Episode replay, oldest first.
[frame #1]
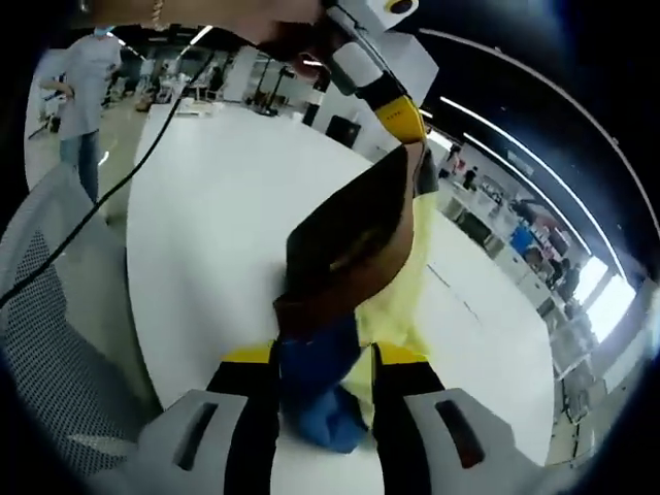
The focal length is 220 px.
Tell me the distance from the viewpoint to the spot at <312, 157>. 837 mm
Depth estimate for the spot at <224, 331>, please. 212 mm
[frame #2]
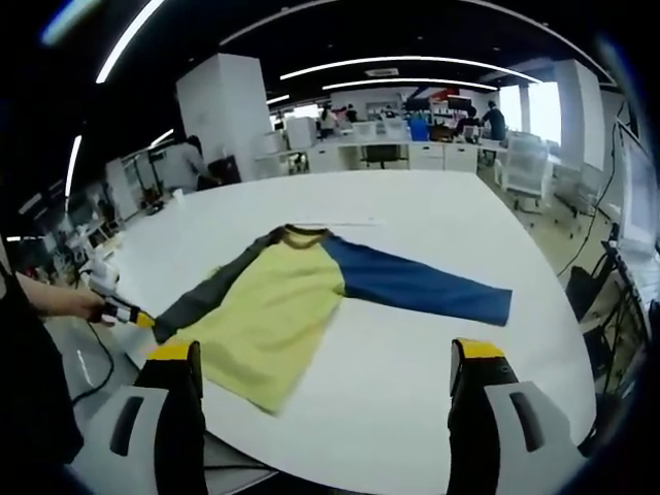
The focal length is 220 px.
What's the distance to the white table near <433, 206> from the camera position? 631 mm
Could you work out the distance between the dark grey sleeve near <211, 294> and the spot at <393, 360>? 379 mm
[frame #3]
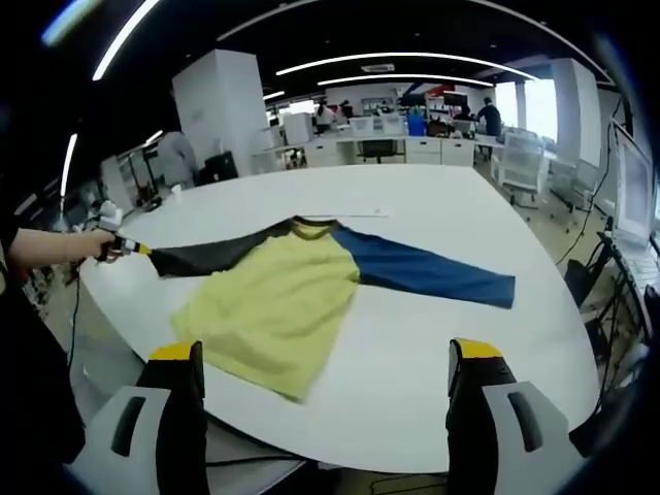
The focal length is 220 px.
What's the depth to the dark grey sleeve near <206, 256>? 536 mm
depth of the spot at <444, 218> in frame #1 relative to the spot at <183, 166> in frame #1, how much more 511 mm
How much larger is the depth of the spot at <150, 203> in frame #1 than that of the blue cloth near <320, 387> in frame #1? 125 mm
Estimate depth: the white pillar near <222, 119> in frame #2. 2415 mm
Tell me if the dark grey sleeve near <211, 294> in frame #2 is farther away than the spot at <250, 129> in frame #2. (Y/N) N
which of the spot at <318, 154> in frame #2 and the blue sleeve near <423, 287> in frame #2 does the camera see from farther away The spot at <318, 154> in frame #2
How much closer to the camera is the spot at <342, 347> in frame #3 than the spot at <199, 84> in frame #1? 3195 mm
